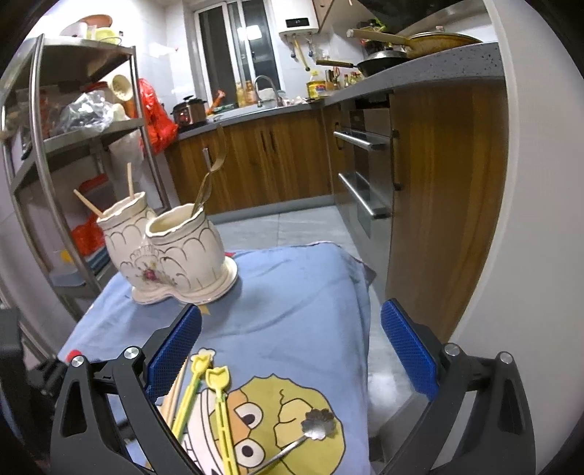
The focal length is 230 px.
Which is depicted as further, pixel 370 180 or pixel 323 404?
pixel 370 180

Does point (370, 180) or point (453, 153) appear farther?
point (370, 180)

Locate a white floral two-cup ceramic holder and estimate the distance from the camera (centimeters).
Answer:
[171, 255], 22.1 centimeters

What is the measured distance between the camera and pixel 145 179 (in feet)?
3.93

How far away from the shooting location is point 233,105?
5.887ft

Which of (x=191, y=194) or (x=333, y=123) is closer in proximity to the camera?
(x=333, y=123)

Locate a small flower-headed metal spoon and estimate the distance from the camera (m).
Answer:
[317, 424], 0.130 m

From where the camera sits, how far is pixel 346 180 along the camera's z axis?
94.4cm

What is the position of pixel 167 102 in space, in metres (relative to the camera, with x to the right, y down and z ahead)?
(-1.072, -1.195, 1.433)

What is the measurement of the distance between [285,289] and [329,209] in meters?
1.44

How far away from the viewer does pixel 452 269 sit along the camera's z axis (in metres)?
0.32

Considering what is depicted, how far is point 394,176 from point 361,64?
2.348 ft

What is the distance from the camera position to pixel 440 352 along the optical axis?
61 millimetres

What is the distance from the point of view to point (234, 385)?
174mm

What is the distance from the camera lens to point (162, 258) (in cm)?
22.2

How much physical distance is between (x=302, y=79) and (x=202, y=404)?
217.8 cm

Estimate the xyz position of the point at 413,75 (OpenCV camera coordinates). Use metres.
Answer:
(0.197, -0.270, 0.250)

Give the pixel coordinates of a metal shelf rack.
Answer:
[73, 128]

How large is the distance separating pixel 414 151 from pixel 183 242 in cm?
43.9

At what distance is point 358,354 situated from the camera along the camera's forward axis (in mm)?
194
